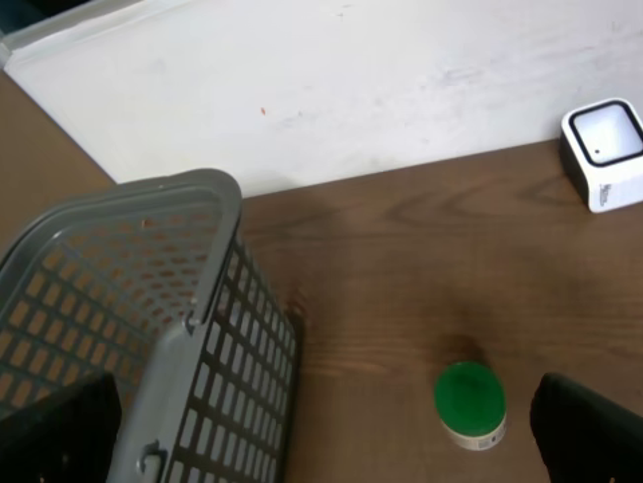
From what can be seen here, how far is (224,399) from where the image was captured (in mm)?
367

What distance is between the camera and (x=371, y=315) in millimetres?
590

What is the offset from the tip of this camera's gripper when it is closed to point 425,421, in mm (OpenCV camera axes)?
(117, 169, 392)

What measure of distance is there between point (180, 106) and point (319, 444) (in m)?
0.529

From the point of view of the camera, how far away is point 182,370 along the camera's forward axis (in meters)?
0.309

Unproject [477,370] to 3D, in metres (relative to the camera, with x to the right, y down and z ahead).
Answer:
(0.152, 0.127, 0.424)

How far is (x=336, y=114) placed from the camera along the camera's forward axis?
0.665 meters

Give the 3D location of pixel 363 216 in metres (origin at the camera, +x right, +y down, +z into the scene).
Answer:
(0.067, -0.040, 0.699)

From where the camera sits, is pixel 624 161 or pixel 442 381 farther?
pixel 624 161

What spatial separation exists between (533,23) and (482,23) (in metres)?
0.061

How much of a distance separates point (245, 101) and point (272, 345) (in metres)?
0.380

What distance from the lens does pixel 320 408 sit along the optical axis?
537 millimetres

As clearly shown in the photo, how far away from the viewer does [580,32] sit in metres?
0.532

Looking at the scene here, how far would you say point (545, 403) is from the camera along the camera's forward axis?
8.9cm

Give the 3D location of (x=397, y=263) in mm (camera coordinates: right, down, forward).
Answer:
(108, 32, 625)

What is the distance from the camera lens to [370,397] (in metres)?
0.524

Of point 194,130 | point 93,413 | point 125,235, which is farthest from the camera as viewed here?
point 194,130

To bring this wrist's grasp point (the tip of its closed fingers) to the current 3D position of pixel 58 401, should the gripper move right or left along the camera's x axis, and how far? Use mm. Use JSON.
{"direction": "left", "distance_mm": 47}

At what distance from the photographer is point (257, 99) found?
65.8 centimetres

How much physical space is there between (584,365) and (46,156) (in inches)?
31.85

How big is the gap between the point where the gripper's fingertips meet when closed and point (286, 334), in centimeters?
43.6

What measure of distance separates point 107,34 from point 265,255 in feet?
1.283

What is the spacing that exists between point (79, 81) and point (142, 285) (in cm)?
33.9

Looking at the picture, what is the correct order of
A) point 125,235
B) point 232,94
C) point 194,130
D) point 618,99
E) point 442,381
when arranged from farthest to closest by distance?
point 194,130 > point 232,94 > point 618,99 > point 125,235 > point 442,381

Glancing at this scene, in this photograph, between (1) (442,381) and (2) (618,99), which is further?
(2) (618,99)

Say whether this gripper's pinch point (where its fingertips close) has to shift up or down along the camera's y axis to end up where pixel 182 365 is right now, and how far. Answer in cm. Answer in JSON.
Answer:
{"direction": "down", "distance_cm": 5.5}
